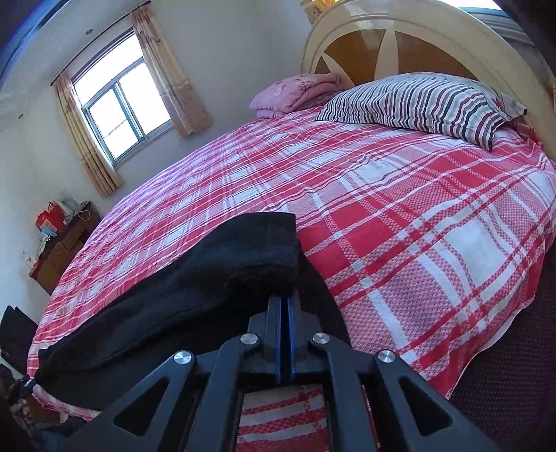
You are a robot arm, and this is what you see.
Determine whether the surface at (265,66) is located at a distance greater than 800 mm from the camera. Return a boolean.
True

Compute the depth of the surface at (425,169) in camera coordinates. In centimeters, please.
18.6 cm

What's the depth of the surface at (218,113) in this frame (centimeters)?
195.2 cm

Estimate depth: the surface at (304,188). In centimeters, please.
28.6 cm

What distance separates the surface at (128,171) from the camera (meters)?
2.013 m

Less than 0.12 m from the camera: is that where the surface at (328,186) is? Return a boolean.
False

